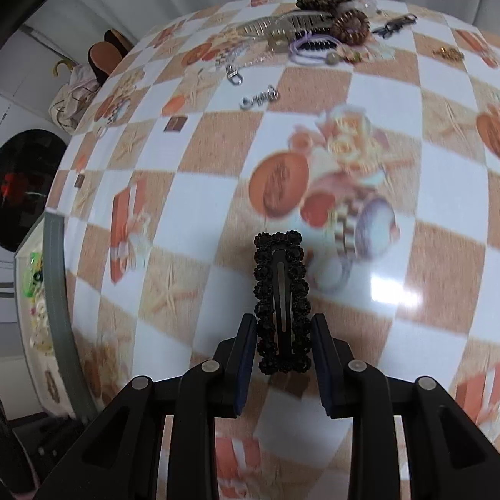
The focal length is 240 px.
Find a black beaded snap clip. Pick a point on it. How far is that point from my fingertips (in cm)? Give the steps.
Where the fingertips would meet: pixel (284, 327), depth ≈ 12.9 cm
Black beaded snap clip: pixel (280, 290), depth ≈ 11.5 cm
Forward = object depth - fingertip depth = 11.5 - 12.9 = -1.4 cm
Right of the fingertips ≈ -0.2 cm
Down from the fingertips ≈ -2.3 cm
Total distance = √(forward² + right² + down²) = √((-1.4)² + (-0.2)² + (-2.3)²) = 2.7 cm
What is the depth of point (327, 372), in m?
0.074
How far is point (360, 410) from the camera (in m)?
0.054
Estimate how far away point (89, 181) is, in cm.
21.5
